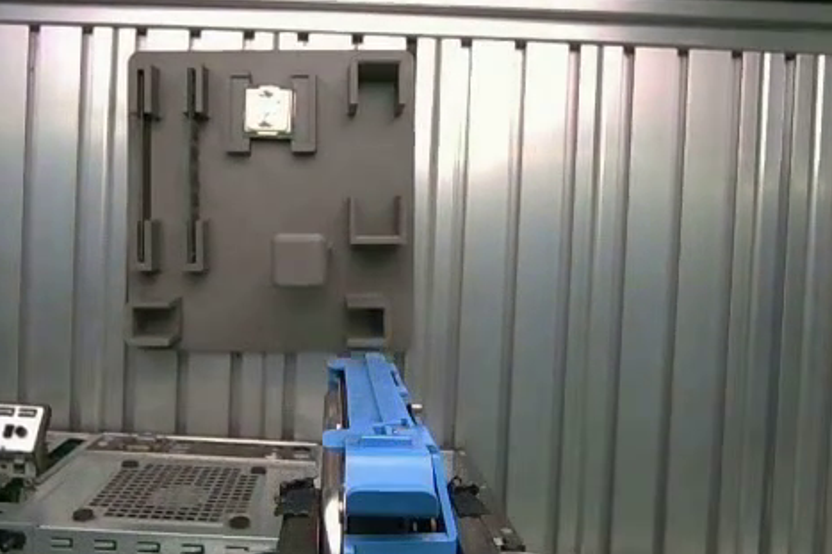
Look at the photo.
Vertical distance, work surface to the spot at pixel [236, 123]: 1.7 centimetres
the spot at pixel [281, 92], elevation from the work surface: 2.0 centimetres
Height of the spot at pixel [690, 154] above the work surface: 0.0 centimetres
